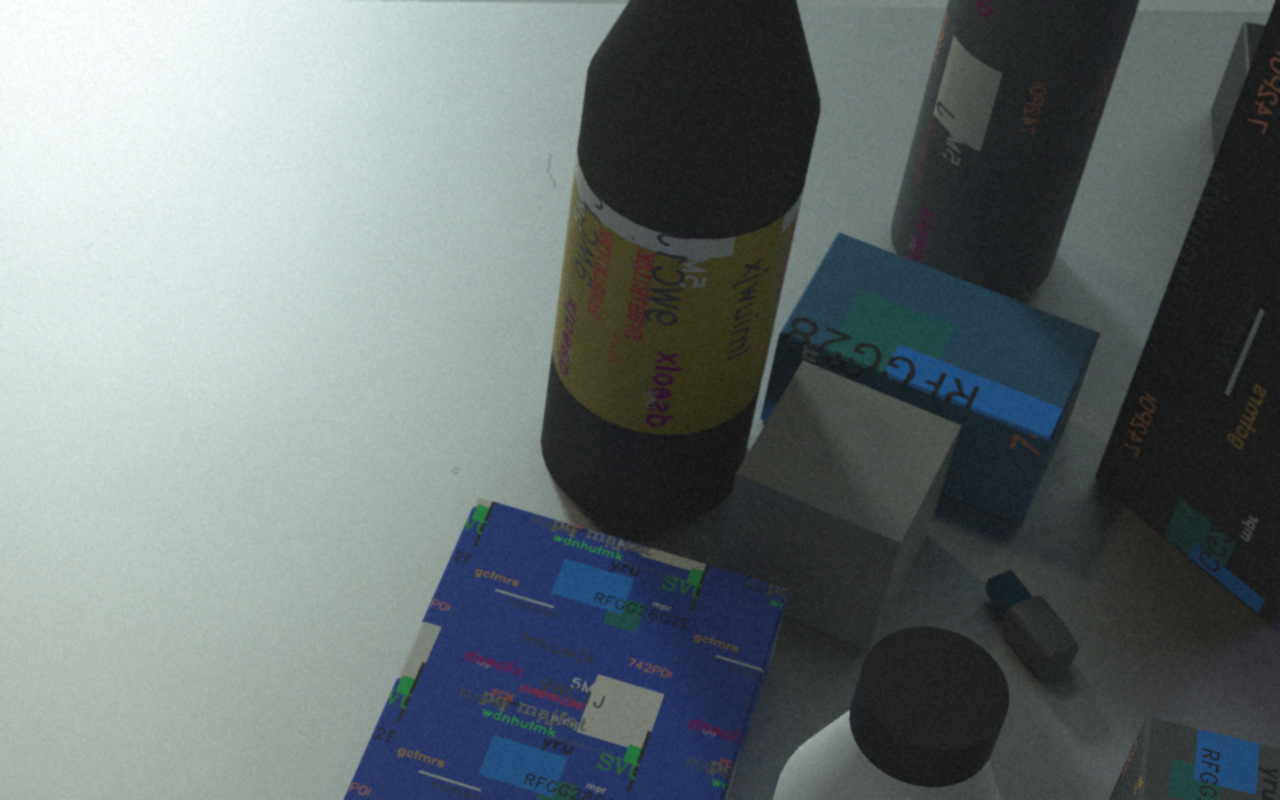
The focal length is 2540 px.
What depth does the camera see the cube at column 837, row 500 at? Answer in a sentence.
Answer:
From the viewpoint of this photo, the cube at column 837, row 500 is 26.7 inches away.
Could you figure out which of the box at column 944, row 363 and point column 992, row 665 is farther away? Answer in a sentence.
Answer:
Measured from the camera, the farther of the box at column 944, row 363 and point column 992, row 665 is the box at column 944, row 363.
what is distance of the plug at column 1032, row 625 to the camera
Answer in a sentence.
Answer:
The depth of the plug at column 1032, row 625 is 27.6 inches.
If you stretched a string from the cube at column 837, row 500 straight to the box at column 944, row 363, how long would it be? Answer in a sentence.
Answer:
The box at column 944, row 363 lies at a distance from the cube at column 837, row 500 of about 2.8 inches.
Give an estimate of the distance between point column 1268, row 193 and the plug at column 1032, row 625. Answer in a sentence.
Answer:
The segment joining point column 1268, row 193 and the plug at column 1032, row 625 has a length of 5.4 inches.
